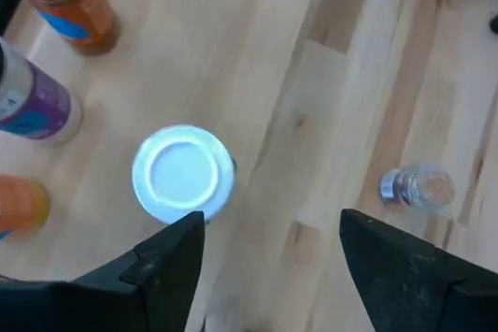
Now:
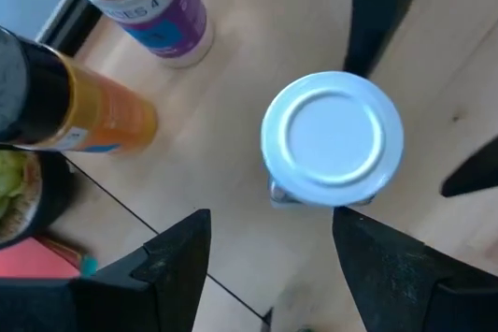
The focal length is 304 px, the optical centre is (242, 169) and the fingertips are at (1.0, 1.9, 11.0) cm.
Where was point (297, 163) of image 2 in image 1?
[162, 197]
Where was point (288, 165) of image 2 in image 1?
[157, 200]
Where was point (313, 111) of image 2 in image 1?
[168, 160]
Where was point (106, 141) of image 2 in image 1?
out of view
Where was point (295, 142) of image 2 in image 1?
[158, 183]
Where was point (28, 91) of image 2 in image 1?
out of view
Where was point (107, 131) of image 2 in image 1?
out of view
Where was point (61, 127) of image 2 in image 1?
out of view
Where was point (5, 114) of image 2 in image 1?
out of view
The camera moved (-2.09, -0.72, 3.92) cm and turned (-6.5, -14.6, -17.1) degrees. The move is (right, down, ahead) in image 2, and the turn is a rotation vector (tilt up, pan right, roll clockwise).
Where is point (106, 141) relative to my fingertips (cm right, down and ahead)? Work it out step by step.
Same point in image 1: out of view, so can't triangulate
Estimated depth ~ 16.7 cm
Right of the camera = (x - centre x) * depth / focal length = (106 - 242) * 16.7 / 304 = -7.5 cm
Down from the camera = (y - centre y) * depth / focal length = (141 - 169) * 16.7 / 304 = -1.5 cm
From the fingertips = (right, down, depth) - fingertips = (-7.5, -1.5, 16.7) - (1.0, 1.9, 11.0) = (-8.5, -3.4, 5.7) cm
Is that point where the fingertips would close? no
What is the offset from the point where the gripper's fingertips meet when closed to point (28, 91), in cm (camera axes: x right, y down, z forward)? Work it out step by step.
Same point in image 1: out of view, so can't triangulate
Estimated depth ~ 10.9 cm
Right of the camera ~ -7.8 cm
Down from the camera ~ -2.9 cm
From the fingertips = (right, down, depth) - fingertips = (-7.8, -2.9, 10.9) - (1.0, 1.9, 11.0) = (-8.8, -4.8, -0.1) cm
Is that point where the fingertips would close? no
